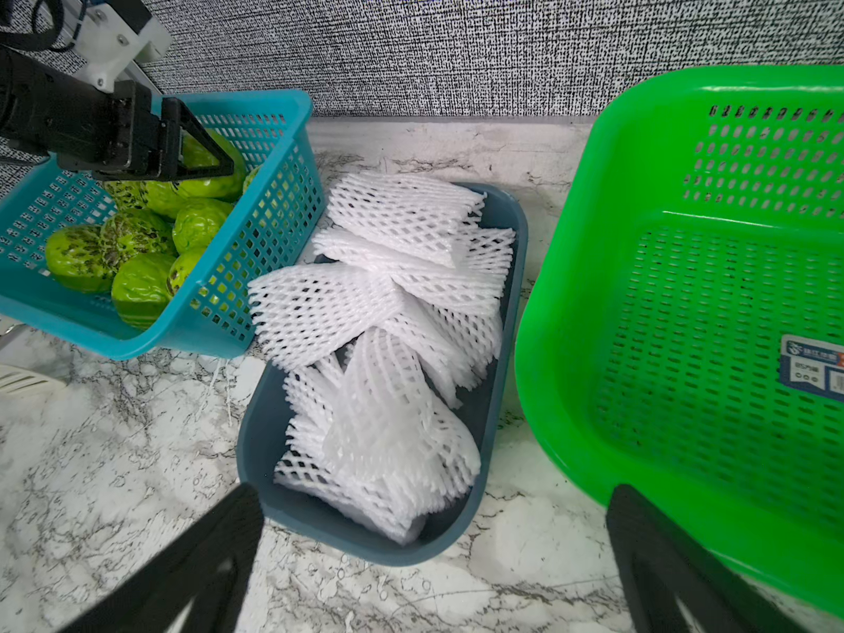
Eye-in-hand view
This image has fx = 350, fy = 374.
Align with the label: left or right?
A. left
B. right
B. right

fingertips to the blue basket at (278, 209), full move in tool frame pls
A. left 6 inches, up 1 inch, forward 11 inches
B. right 6 inches, up 1 inch, forward 11 inches
A. left 6 inches, up 1 inch, forward 11 inches

depth of the green basket at (760, 218)
A. 28 inches
B. 17 inches
C. 7 inches
D. 11 inches
D. 11 inches

camera image wise should i go up or down to be aiming at the green basket at (760, 218)
A. down
B. up
B. up

Is the green basket at (760, 218) to the gripper's left or to its right?
A. left
B. right
B. right

